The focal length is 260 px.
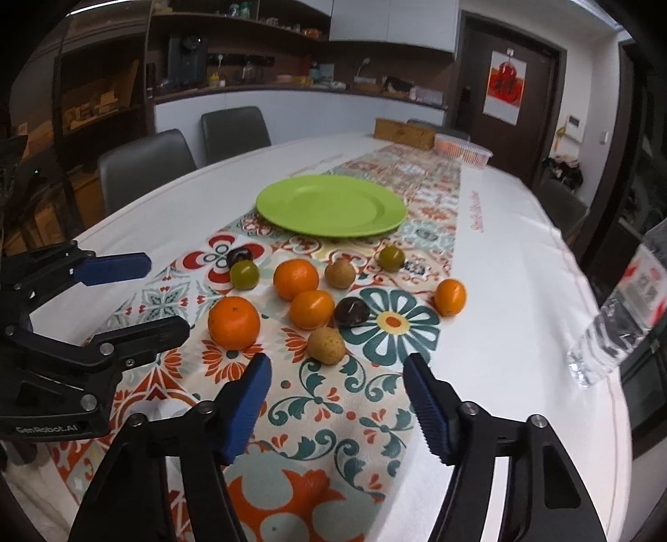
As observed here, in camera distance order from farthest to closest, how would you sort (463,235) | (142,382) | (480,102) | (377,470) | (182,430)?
(480,102) → (463,235) → (142,382) → (377,470) → (182,430)

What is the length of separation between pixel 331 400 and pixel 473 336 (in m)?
0.14

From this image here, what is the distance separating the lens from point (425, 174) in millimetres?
607

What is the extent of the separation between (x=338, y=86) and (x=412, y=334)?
2.34m

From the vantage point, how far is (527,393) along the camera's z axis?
16.8cm

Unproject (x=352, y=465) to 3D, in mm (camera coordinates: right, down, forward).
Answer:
(9, 108, 130)

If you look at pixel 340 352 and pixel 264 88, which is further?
pixel 264 88

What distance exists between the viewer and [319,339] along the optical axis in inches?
6.98

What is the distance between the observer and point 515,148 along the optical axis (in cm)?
166.9

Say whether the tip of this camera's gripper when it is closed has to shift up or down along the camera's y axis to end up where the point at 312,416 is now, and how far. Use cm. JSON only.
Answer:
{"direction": "down", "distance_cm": 4.9}

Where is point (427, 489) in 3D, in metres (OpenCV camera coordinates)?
(0.056, 0.127, 0.117)

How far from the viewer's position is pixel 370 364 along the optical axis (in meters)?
0.19

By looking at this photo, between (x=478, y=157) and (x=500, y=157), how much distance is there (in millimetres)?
1506

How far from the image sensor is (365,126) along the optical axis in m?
1.80

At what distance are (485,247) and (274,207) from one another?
319mm

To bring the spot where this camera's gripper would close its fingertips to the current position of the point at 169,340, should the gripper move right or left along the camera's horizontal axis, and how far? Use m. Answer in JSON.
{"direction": "left", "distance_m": 0.086}

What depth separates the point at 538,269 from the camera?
323mm

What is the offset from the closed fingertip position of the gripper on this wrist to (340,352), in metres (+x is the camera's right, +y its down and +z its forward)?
(0.001, 0.009, 0.048)

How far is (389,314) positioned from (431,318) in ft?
0.14

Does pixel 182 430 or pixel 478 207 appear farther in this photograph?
pixel 478 207

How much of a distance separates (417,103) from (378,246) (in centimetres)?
191.8

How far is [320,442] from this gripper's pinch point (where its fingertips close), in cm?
6.3

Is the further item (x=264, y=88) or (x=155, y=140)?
(x=264, y=88)

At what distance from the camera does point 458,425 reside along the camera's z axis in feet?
0.22

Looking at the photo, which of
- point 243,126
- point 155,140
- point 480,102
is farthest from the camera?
point 480,102

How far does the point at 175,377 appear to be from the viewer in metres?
0.16

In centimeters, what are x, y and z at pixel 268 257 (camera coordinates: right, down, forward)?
(-7.6, -3.2, 27.6)
